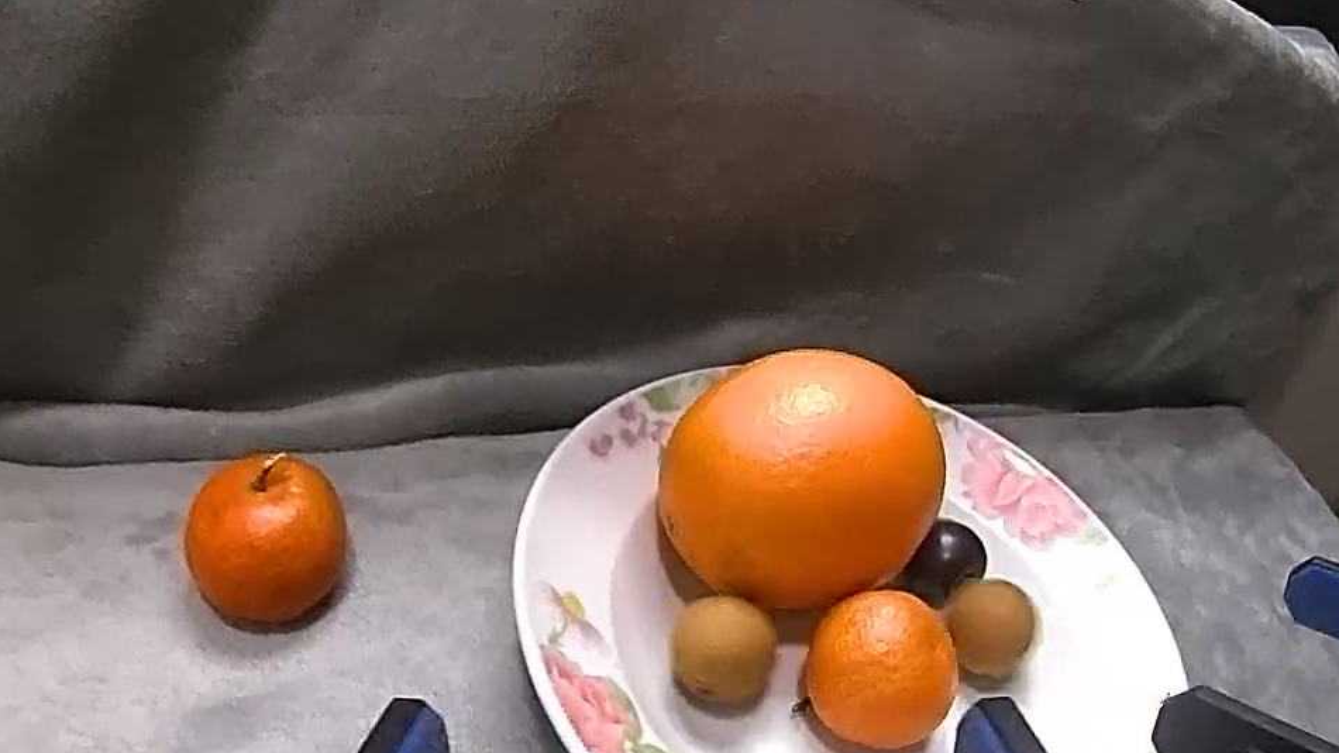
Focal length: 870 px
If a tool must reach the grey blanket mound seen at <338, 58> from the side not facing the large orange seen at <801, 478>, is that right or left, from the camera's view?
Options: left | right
left
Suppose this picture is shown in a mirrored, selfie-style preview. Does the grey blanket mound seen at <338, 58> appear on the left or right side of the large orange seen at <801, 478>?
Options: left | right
right
